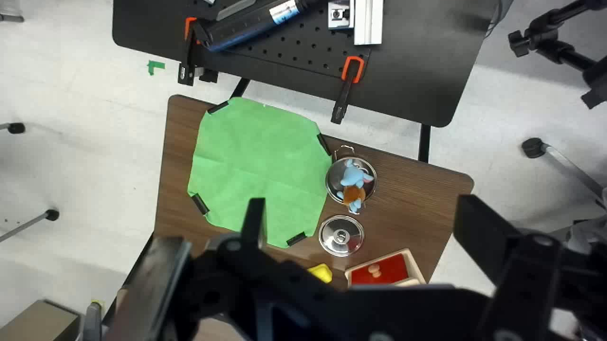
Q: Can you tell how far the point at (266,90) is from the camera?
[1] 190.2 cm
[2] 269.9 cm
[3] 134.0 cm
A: 3
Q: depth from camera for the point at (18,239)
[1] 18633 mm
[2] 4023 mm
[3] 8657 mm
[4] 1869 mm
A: 4
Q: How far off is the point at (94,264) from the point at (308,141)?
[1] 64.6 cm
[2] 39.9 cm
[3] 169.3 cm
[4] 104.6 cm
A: 3
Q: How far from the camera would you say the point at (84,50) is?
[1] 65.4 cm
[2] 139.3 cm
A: 2
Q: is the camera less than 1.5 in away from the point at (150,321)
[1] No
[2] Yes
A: 1
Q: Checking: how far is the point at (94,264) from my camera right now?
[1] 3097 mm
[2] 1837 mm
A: 2
